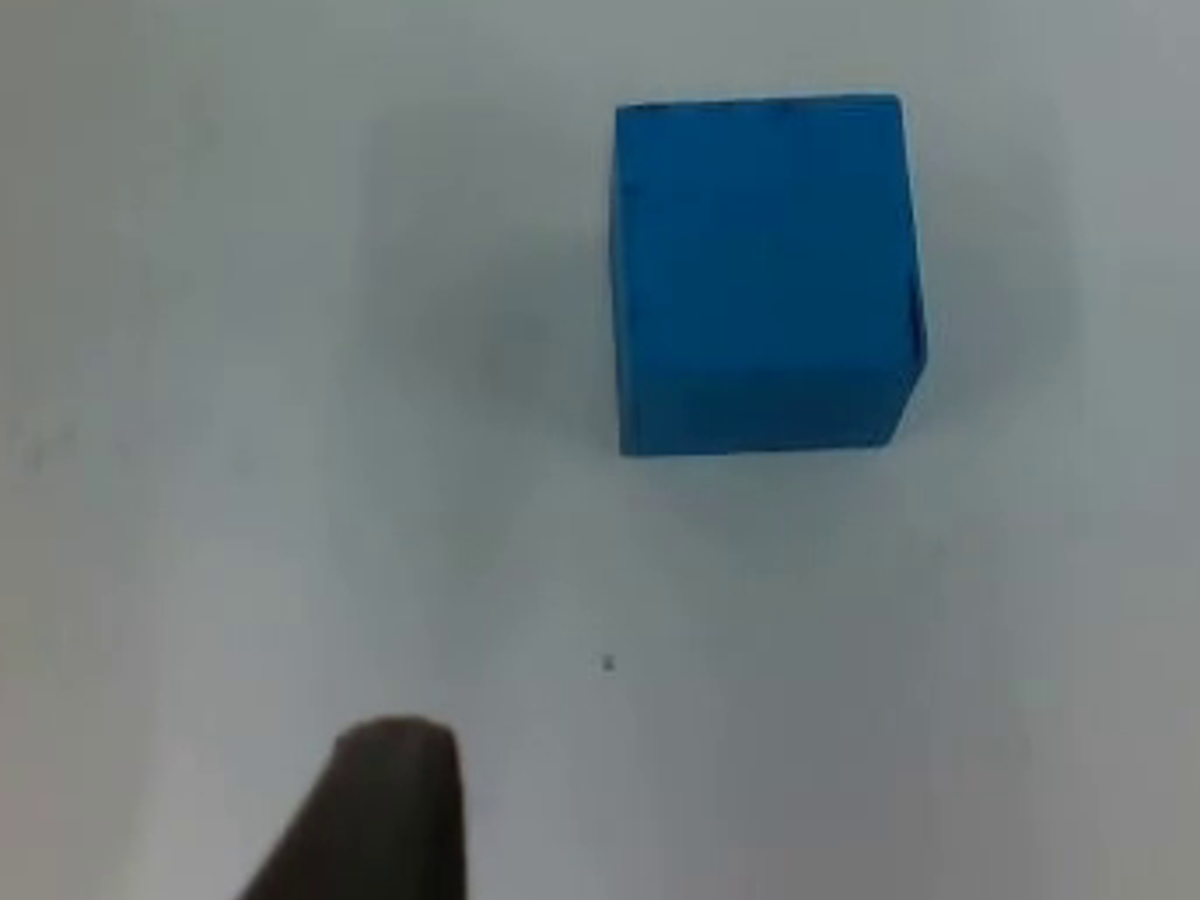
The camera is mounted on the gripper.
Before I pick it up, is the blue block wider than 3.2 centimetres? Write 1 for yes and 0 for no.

1

